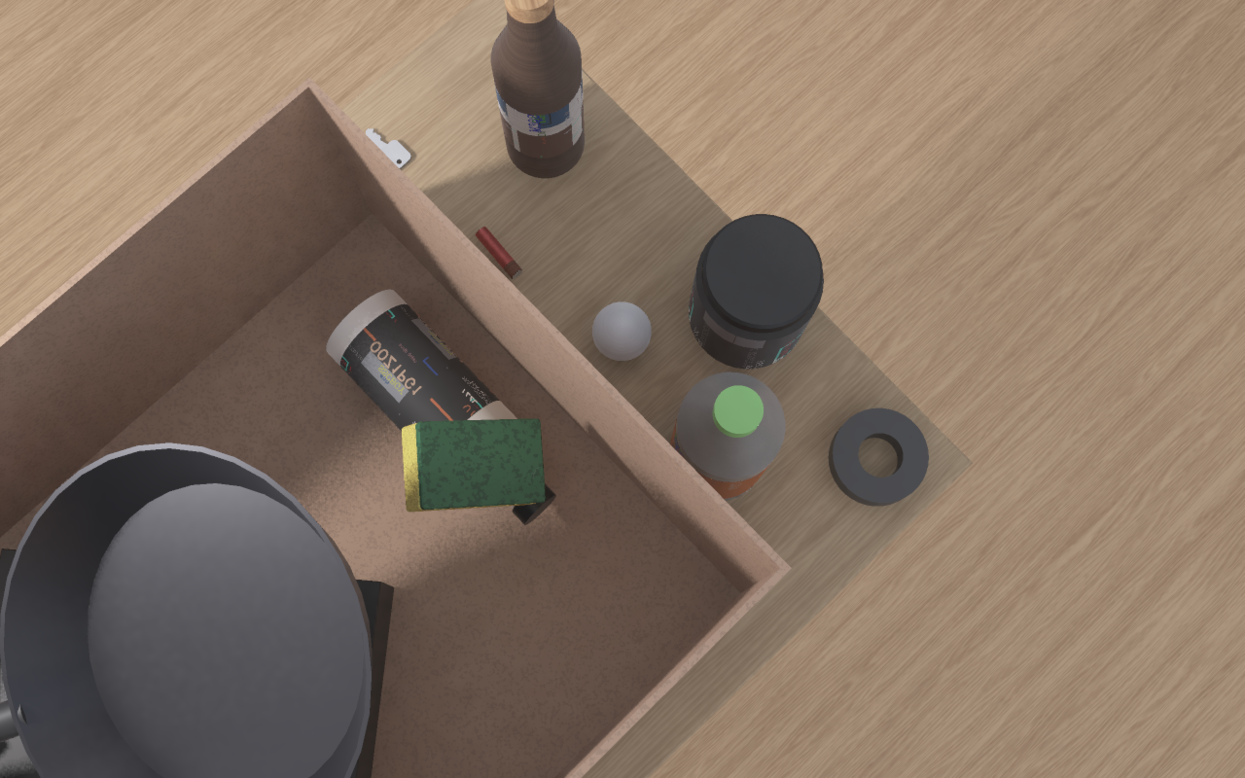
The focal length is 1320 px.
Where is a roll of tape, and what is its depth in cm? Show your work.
Position in the image: (903, 444)
Edges: (843, 492), (913, 423)
Span in pixels = √((913 − 843)² + (492 − 423)²) = 98 px
True span ≈ 7.1 cm
Distance from the camera = focal length × true span / span in pixels = 1320 × 7.1 / 98 = 95.6 cm
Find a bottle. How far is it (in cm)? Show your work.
Position in the image: (729, 431)
Edges: (692, 388), (768, 466)
Span in pixels = √((768 − 692)² + (466 − 388)²) = 109 px
True span ≈ 6.9 cm
Distance from the camera = focal length × true span / span in pixels = 1320 × 6.9 / 109 = 83.6 cm
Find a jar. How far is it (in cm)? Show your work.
Position in the image: (755, 291)
Edges: (698, 263), (811, 319)
Span in pixels = √((811 − 698)² + (319 − 263)²) = 126 px
True span ≈ 8.3 cm
Distance from the camera = focal length × true span / span in pixels = 1320 × 8.3 / 126 = 87.0 cm
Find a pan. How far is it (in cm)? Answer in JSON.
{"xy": [183, 627], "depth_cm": 77.3}
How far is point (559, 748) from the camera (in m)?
0.91
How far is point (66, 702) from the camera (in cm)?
78.1
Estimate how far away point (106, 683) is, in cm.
79.1
